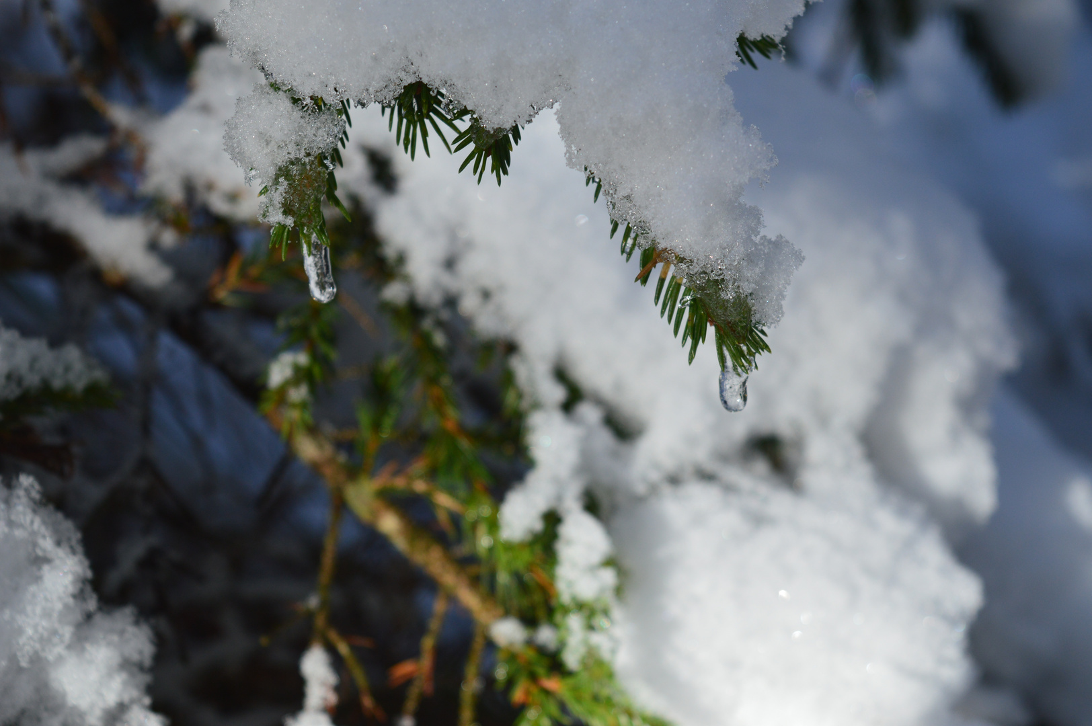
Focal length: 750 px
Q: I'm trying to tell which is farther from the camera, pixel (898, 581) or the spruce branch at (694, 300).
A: Pixel (898, 581).
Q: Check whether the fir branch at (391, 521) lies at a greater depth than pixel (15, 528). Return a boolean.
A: True
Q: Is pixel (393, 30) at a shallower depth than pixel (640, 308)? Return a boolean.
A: True
